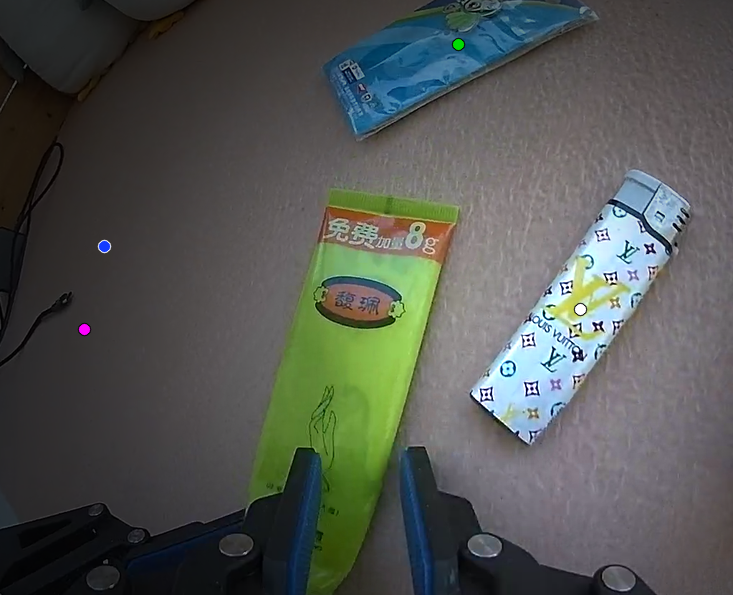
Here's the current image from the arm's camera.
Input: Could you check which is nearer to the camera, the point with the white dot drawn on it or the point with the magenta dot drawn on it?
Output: point with the white dot drawn on it
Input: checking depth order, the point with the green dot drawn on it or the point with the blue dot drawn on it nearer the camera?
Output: point with the green dot drawn on it
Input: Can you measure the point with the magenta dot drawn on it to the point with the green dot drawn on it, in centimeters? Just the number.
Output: 27.0
